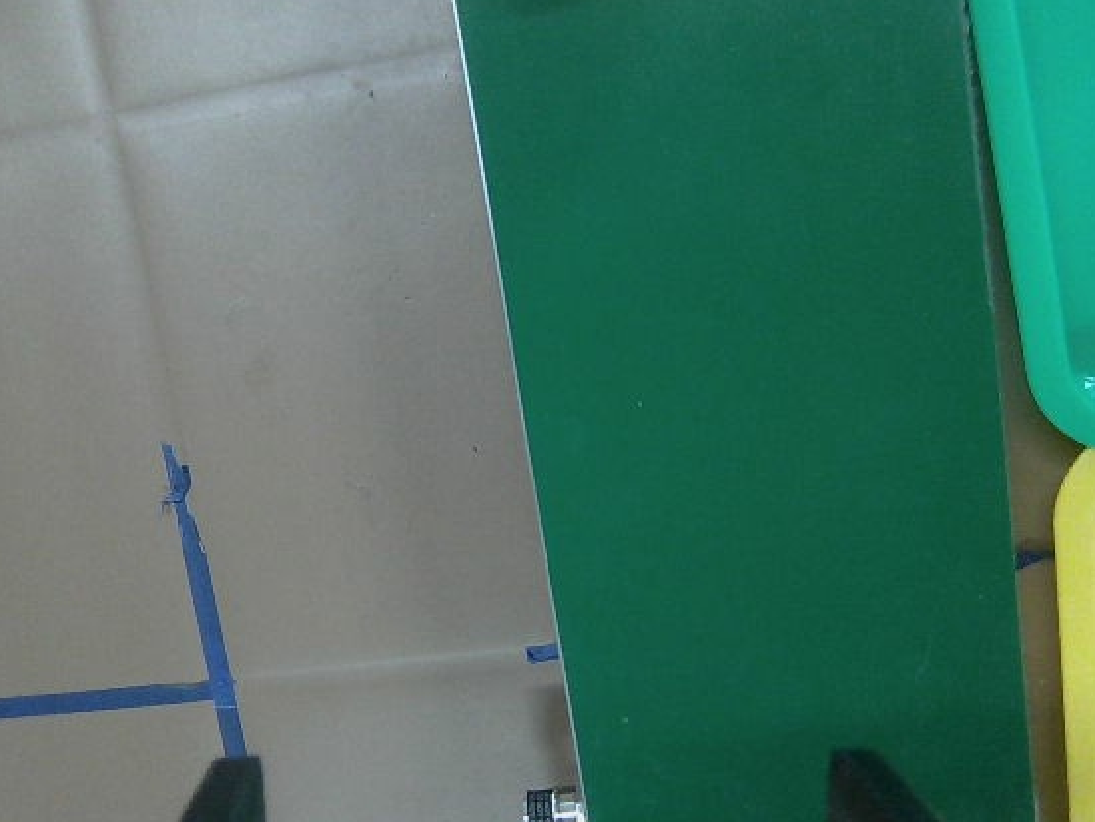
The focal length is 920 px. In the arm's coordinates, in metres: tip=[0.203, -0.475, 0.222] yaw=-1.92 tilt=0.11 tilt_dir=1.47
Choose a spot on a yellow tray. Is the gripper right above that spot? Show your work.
Yellow tray: at (1078, 565)
Spot straight below the gripper: (558, 560)
Offset right in the image ≈ 0.187 m
Offset up in the image ≈ -0.011 m
Image right, in the arm's axes = (cos(yaw), sin(yaw)) = (cos(-1.92), sin(-1.92)) = (-0.342, -0.940)
Image up, in the arm's axes = (-sin(yaw), cos(yaw)) = (0.940, -0.342)
Move = offset right × image right + offset up × image up = 0.187 × (-0.342, -0.940) + (-0.011) × (0.940, -0.342) = (-0.074, -0.172) m
Target = tip + move = (0.203, -0.475) + (-0.074, -0.172) = (0.129, -0.647) m
Distance to move = √((-0.074)² + (-0.172)²) = 0.187 m
Lined up (within 0.02 m)? 0.187 ≥ 0.02, so no
